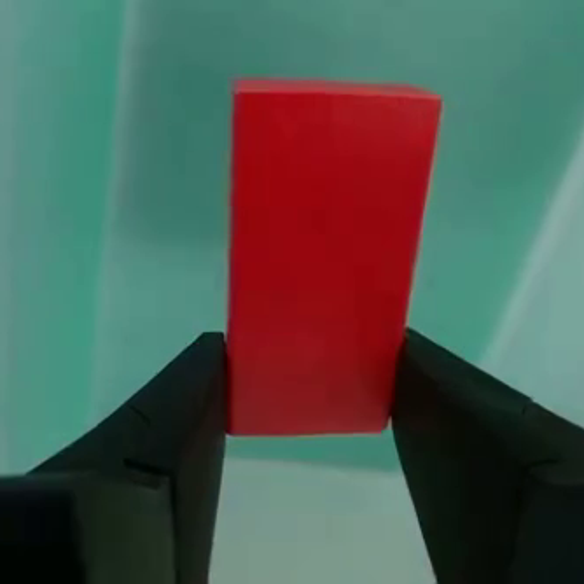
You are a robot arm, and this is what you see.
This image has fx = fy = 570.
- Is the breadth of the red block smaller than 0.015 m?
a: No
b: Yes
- a
